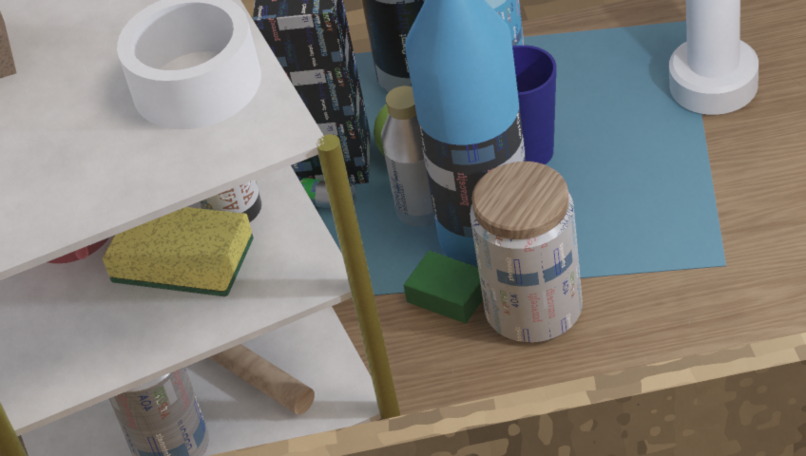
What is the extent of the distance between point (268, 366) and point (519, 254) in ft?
0.790

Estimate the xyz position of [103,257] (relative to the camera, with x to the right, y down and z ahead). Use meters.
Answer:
(-0.237, 0.024, 1.376)

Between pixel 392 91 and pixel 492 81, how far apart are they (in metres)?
0.147

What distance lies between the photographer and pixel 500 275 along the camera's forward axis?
144.6cm

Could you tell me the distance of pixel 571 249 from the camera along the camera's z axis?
1447 mm

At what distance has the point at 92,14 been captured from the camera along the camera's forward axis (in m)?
1.381

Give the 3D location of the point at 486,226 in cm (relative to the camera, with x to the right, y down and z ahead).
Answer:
(6.8, -0.1, 141.7)

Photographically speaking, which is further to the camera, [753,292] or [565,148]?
[565,148]

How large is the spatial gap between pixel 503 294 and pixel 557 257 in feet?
0.201

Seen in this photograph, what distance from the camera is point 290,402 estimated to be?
1462 millimetres

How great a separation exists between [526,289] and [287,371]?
0.737 ft

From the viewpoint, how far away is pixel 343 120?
5.275 ft

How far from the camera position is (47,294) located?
1.394 m

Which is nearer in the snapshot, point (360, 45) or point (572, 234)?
point (572, 234)

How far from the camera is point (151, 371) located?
1.324 meters

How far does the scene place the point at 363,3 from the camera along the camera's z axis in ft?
5.518

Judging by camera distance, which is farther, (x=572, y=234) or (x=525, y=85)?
(x=525, y=85)
